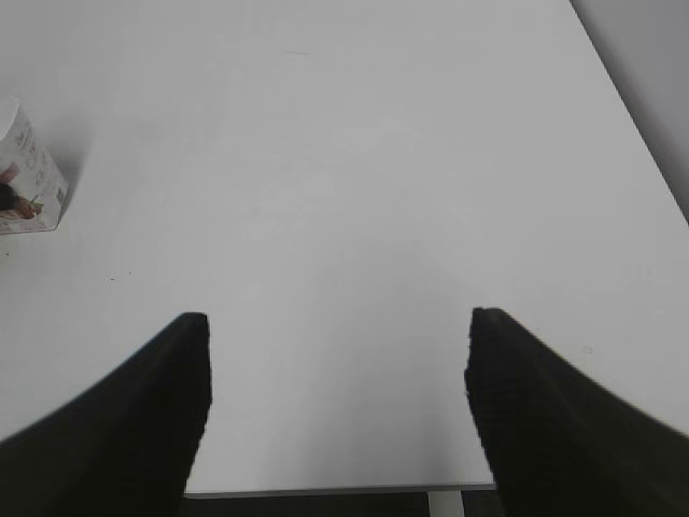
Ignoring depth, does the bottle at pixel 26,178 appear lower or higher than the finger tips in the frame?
higher
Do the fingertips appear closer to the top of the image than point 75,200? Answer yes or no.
no
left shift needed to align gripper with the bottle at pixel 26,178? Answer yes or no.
yes
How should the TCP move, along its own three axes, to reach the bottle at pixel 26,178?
left by 9.0 inches, down by 1.9 inches, forward by 11.1 inches
